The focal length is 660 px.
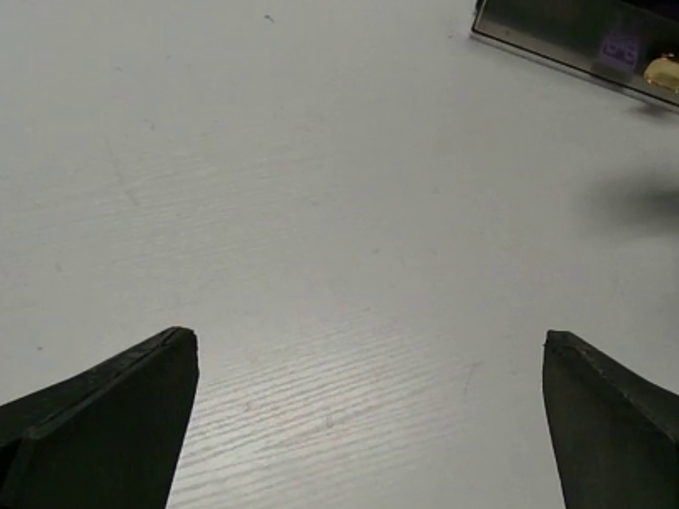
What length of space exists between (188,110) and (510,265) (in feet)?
0.837

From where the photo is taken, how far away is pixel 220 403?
15.16 inches

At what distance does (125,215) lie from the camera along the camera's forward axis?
0.436m

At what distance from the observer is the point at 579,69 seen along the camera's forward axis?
55.5cm

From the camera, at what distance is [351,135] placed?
19.26 inches

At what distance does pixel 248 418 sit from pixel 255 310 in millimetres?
68

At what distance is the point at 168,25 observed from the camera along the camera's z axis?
51.7 centimetres

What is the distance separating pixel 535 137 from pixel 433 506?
29.5 cm

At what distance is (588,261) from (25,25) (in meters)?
0.447

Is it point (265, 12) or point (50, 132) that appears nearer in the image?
point (50, 132)

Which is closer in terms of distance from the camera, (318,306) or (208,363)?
(208,363)

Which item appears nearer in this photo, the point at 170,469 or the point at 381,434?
the point at 170,469

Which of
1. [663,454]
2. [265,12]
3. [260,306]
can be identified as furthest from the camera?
[265,12]

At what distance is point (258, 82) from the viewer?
0.503 metres

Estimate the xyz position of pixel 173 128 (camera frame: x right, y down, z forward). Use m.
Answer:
(-0.116, -0.088, 0.473)

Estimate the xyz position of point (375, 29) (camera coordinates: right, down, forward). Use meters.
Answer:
(0.030, -0.187, 0.545)

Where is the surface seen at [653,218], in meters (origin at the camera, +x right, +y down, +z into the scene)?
(0.243, -0.028, 0.489)

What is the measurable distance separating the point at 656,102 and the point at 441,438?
362mm

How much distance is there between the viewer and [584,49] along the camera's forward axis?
0.560 meters

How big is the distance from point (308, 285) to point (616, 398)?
0.337 m

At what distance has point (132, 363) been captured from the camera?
0.392 ft

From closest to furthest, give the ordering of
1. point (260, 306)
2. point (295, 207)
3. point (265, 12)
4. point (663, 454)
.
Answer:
point (663, 454), point (260, 306), point (295, 207), point (265, 12)

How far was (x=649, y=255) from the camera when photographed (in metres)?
0.472
